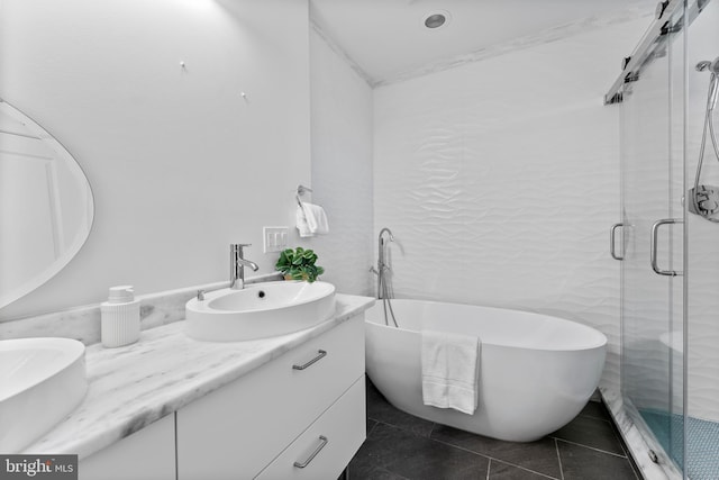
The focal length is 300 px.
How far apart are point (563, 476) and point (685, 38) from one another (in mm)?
1977

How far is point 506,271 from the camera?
219 cm

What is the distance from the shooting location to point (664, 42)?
1449 millimetres

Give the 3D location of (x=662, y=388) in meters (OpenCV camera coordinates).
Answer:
(1.44, 0.70, 1.42)

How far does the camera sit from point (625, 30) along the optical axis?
1.87m

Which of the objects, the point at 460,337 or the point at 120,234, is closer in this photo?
the point at 120,234

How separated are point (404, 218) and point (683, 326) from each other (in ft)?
5.64

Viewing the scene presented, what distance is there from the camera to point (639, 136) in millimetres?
1677

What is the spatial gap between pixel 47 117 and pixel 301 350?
91 cm

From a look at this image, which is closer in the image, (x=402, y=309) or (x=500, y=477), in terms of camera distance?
(x=500, y=477)

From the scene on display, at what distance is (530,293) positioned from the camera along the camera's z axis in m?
2.12

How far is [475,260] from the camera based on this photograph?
2291 mm

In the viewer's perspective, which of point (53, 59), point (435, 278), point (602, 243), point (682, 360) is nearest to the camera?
point (53, 59)

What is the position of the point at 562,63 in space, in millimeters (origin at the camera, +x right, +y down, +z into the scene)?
(1379, -1200, 2029)

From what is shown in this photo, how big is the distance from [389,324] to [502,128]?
1711 mm

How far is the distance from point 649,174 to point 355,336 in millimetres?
1762

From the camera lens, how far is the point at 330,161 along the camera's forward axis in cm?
212

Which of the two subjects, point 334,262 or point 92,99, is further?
point 334,262

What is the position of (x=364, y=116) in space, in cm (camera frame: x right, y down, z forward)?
(4, -107, 258)

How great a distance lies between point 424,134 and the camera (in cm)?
248

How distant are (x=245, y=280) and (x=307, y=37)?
1437 mm

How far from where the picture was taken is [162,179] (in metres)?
1.02

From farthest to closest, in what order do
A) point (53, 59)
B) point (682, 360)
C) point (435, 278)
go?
point (435, 278) → point (682, 360) → point (53, 59)
